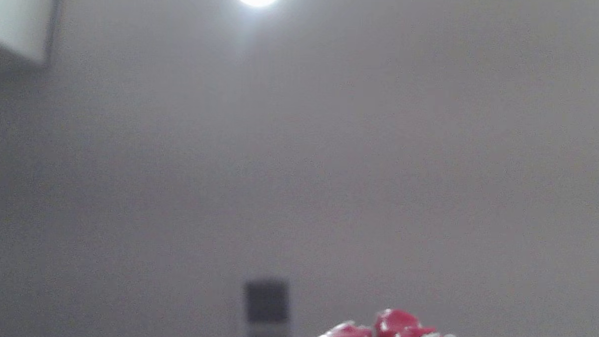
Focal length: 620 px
Input: Need depth of the spot at (31, 294) from the camera.
Output: ~982 mm.
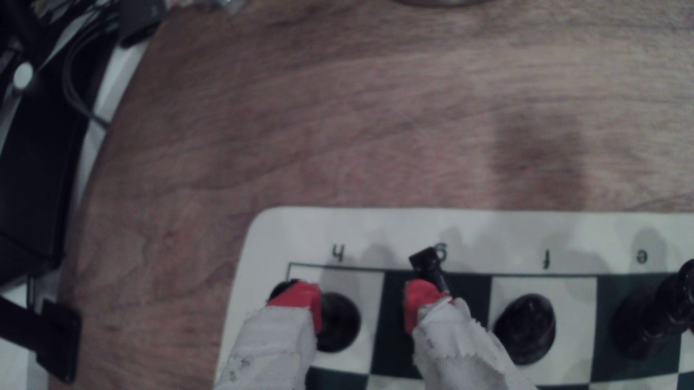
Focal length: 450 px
Input: Need depth of the spot at (30, 152) from the camera.
Output: ~289 mm.
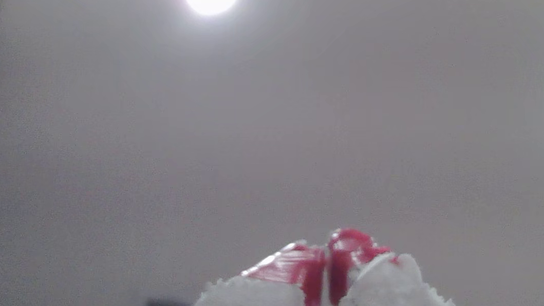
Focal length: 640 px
Input: Need depth of the spot at (140, 74) from the camera.
Output: ~999 mm.
